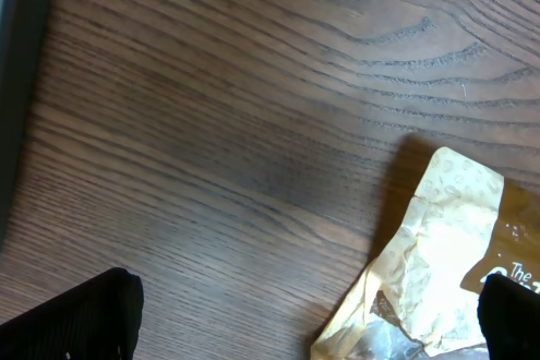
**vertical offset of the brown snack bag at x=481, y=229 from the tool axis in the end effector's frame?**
3.2 cm down

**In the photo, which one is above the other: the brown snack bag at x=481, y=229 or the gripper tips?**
the brown snack bag at x=481, y=229

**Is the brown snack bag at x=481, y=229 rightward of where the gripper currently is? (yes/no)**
yes

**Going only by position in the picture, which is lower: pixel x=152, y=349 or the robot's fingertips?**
pixel x=152, y=349

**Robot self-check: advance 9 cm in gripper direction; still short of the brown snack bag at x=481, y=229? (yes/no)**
no

